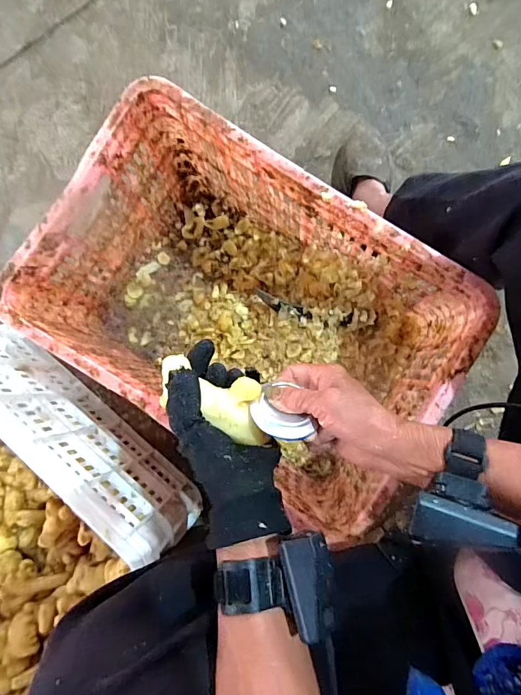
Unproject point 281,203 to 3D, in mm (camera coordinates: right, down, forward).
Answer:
(31, -205, 574)

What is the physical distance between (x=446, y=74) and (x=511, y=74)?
0.398 ft

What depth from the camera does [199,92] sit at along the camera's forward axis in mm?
782

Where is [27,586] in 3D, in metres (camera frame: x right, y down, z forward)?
(-0.320, 0.328, 0.565)

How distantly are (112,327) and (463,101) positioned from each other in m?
0.78

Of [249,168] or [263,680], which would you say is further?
[249,168]

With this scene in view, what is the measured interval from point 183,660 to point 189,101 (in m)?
0.57

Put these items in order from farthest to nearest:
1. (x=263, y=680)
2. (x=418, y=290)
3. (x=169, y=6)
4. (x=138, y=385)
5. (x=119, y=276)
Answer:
(x=169, y=6) > (x=119, y=276) > (x=418, y=290) > (x=138, y=385) > (x=263, y=680)

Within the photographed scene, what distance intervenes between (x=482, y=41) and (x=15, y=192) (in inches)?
37.01

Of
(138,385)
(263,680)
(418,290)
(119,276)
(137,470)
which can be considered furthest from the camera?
(119,276)

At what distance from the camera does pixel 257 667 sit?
0.926ft

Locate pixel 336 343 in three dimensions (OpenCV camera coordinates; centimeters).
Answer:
(12.0, -0.7, 63.0)

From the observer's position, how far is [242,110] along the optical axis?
0.77 m

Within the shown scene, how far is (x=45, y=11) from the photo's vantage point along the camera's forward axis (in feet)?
2.68

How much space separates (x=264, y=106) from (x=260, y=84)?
0.139ft

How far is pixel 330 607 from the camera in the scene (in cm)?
28.9

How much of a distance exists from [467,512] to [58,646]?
324 millimetres

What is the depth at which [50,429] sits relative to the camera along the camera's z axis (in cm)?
57.4

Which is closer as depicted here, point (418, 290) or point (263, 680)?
point (263, 680)

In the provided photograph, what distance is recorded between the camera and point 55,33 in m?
0.81

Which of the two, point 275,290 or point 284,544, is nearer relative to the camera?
point 284,544

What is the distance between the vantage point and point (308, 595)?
0.940ft

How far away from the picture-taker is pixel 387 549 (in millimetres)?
401
